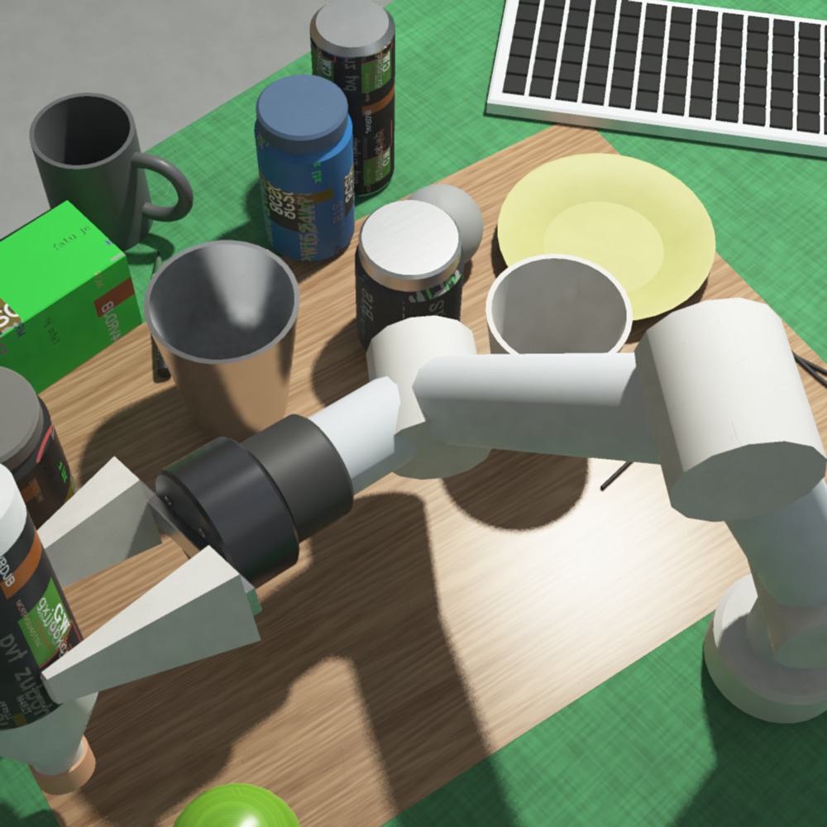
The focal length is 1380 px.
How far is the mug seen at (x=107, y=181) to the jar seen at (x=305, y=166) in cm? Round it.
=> 13
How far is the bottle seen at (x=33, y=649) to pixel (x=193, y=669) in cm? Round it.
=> 17
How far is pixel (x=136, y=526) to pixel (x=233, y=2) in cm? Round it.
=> 180
